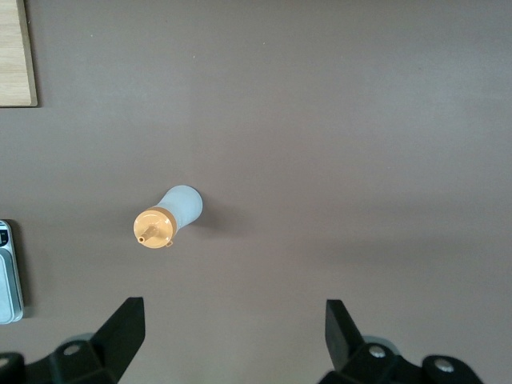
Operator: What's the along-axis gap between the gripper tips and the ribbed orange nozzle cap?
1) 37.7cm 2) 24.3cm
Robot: 2
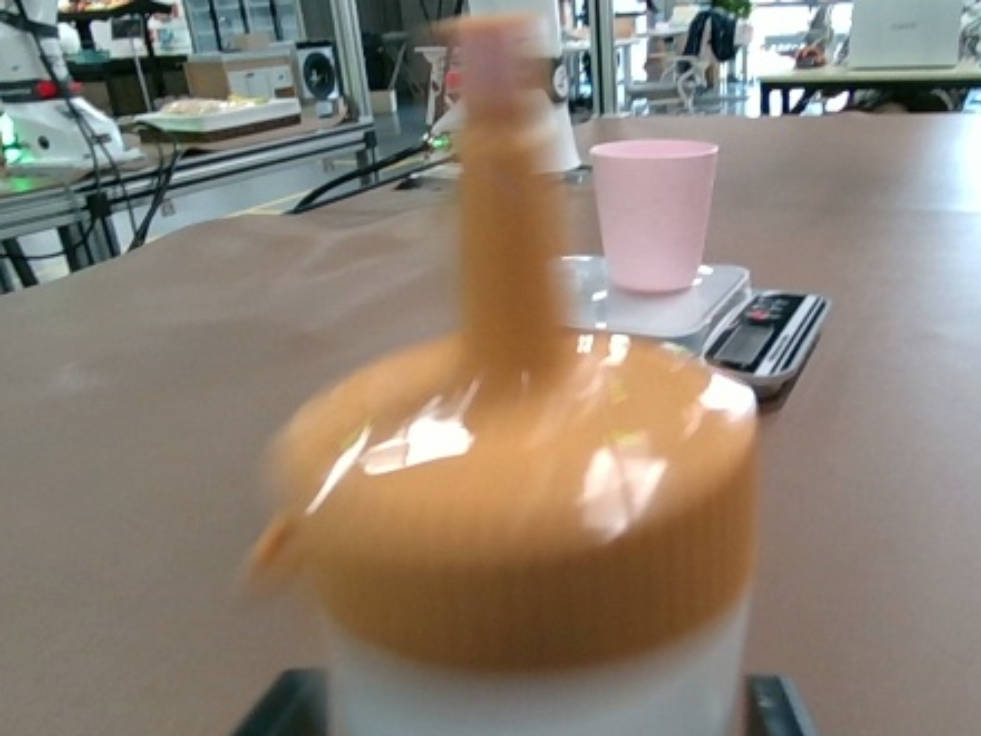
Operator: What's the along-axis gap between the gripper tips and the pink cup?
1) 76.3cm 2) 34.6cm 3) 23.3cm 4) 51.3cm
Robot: 2
